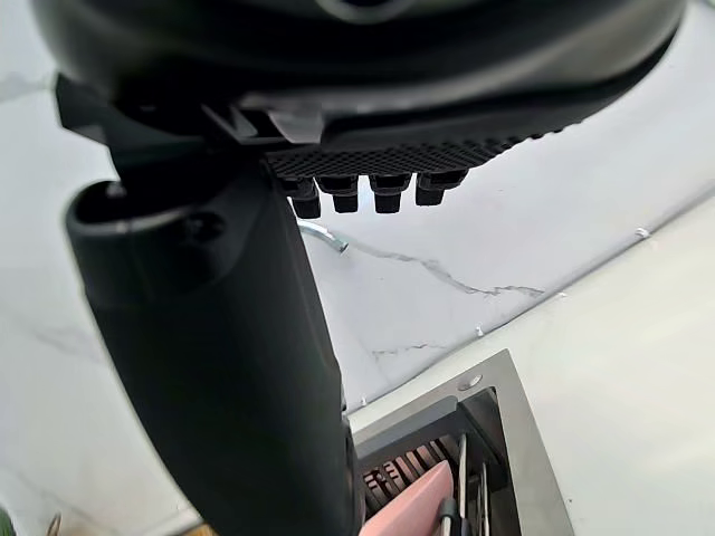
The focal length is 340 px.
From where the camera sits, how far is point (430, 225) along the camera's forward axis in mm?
443

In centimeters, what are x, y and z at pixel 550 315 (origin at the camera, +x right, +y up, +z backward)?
(20.7, -5.1, -37.9)

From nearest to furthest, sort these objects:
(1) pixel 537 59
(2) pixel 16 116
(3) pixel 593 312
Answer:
1. (1) pixel 537 59
2. (3) pixel 593 312
3. (2) pixel 16 116

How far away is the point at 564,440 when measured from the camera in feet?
0.633

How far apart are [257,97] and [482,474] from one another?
0.273m

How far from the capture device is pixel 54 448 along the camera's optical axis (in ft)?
2.190

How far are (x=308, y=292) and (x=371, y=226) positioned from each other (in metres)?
0.403

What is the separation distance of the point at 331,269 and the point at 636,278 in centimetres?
34.8

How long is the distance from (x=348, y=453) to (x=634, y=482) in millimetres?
142

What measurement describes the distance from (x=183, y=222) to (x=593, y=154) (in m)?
0.464

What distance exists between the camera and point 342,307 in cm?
48.7

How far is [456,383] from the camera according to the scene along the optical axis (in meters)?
0.341

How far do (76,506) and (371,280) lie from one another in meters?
0.797

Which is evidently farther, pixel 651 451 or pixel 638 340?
pixel 638 340

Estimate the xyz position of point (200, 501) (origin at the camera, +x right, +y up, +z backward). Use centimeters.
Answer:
(-3.0, -4.2, -6.1)

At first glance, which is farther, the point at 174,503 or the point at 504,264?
the point at 174,503

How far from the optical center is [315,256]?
49.1 cm

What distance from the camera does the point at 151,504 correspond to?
0.624 metres

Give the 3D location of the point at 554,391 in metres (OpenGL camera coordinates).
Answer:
(0.136, -0.087, -0.243)

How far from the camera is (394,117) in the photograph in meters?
0.054

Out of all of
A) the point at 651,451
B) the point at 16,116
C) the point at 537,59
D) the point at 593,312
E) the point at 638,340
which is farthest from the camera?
the point at 16,116

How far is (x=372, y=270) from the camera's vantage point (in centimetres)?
47.0

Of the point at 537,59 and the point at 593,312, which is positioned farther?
the point at 593,312
